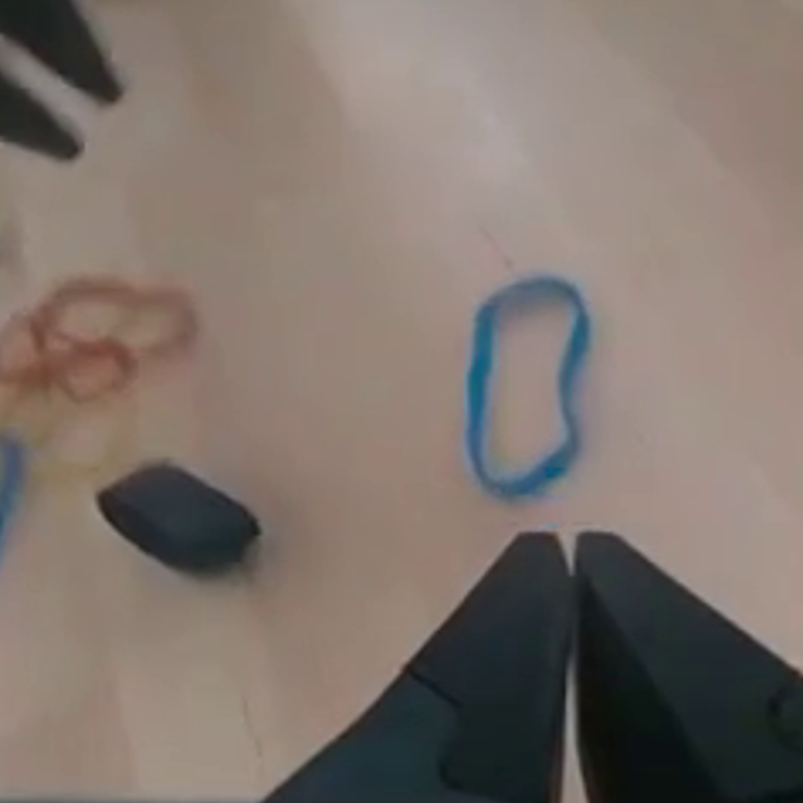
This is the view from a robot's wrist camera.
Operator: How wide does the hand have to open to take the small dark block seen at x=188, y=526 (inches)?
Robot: About 1.0 in.
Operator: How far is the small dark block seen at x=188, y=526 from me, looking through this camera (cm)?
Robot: About 31.6 cm.
